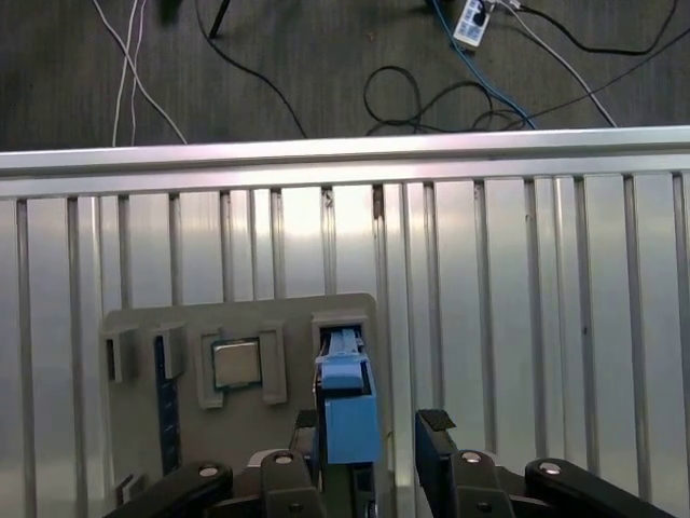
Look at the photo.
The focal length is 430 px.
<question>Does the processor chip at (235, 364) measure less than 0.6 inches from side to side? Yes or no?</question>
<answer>No</answer>
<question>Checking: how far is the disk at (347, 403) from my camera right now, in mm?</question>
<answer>It's roughly 173 millimeters from the lens.</answer>
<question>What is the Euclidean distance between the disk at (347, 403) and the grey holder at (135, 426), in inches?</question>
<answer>They're about 9.0 inches apart.</answer>
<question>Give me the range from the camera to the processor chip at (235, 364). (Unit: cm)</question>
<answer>I'd estimate 31.4 centimeters.</answer>
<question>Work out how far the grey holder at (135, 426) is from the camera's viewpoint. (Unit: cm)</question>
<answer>That's 32.2 centimeters.</answer>
